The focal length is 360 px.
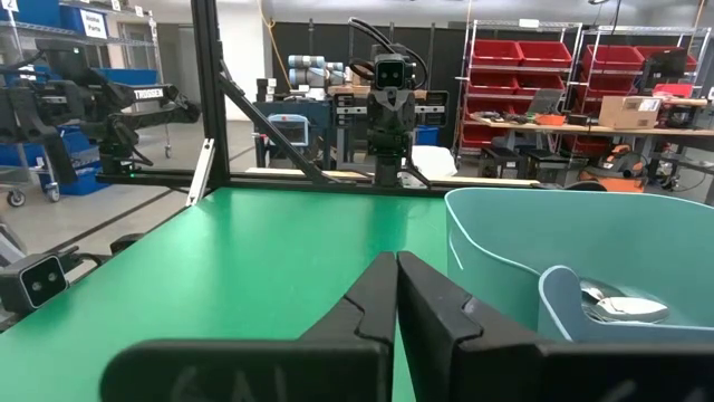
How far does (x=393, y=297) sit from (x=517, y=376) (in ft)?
0.116

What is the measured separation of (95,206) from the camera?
10.017 feet

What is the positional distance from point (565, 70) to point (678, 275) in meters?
4.199

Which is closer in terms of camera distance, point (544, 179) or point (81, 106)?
point (81, 106)

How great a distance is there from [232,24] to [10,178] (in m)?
3.035

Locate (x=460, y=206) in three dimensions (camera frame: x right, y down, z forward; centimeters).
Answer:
(10.9, 0.1, 39.5)

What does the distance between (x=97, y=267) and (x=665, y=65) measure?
4834mm

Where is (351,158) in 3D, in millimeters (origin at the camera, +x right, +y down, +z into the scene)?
(-69, -394, 3053)

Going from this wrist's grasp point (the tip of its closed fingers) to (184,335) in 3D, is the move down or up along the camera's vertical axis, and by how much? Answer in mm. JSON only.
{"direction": "down", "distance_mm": 103}

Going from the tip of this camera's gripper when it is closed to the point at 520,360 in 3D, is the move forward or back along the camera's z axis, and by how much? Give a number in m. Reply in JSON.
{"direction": "back", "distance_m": 0.069}

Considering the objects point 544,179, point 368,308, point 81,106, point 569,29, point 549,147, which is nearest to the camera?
point 368,308

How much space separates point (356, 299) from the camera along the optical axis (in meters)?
0.073

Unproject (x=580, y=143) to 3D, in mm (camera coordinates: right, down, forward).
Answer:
(1971, -548, 3207)

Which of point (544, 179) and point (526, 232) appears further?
point (544, 179)

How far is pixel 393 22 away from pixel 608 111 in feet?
8.362

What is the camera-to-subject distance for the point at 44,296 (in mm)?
368

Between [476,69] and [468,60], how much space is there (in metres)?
0.147

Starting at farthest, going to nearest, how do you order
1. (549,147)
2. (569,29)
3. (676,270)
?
(569,29), (549,147), (676,270)

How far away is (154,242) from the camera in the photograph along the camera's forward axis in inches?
20.13

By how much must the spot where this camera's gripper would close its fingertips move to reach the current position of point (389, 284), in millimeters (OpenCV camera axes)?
(-4, -1, -28)

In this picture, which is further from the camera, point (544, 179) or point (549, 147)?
point (549, 147)

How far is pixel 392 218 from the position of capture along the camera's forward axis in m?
0.632

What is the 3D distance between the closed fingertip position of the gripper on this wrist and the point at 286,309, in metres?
0.296

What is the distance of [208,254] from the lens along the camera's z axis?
485mm

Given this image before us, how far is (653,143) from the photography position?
278.0cm

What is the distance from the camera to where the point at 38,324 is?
0.342 m

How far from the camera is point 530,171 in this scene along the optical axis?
9.234 ft
